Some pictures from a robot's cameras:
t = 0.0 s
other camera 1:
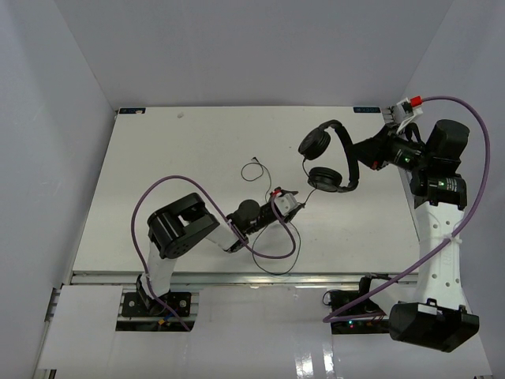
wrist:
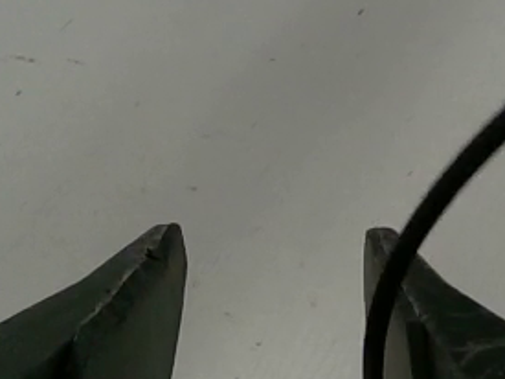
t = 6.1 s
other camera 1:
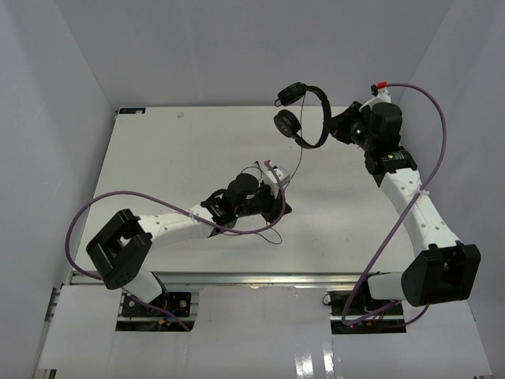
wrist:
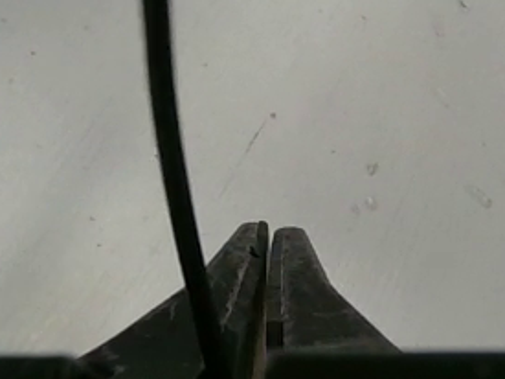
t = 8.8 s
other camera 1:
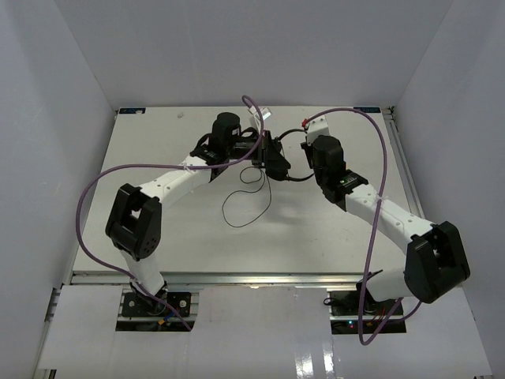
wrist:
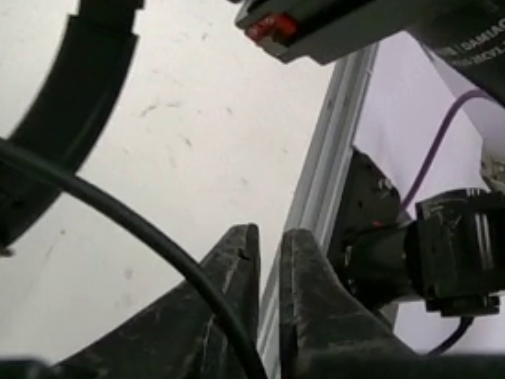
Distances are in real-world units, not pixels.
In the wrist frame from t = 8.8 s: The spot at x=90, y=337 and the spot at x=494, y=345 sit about 20.8 inches from each other.
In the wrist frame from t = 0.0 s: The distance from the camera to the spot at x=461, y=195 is 10.6 inches.
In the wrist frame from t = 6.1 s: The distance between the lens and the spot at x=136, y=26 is 11.8 inches.
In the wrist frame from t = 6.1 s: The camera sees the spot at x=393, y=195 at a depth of 12.1 inches.
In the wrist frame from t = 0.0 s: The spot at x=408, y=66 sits 12.7 inches from the camera.
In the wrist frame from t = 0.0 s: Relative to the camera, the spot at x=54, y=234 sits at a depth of 12.3 inches.
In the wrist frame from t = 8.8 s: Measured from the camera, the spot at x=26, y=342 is 14.3 inches away.
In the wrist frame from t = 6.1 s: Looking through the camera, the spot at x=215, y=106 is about 11.8 inches away.
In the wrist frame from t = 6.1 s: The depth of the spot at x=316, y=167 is 11.9 inches.
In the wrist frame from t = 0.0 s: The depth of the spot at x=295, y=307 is 10.1 inches.
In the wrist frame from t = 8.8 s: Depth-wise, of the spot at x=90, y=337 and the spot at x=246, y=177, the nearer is the spot at x=90, y=337.
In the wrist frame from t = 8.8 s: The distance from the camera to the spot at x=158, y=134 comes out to 18.0 inches.
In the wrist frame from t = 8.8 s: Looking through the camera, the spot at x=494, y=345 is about 30.6 inches away.
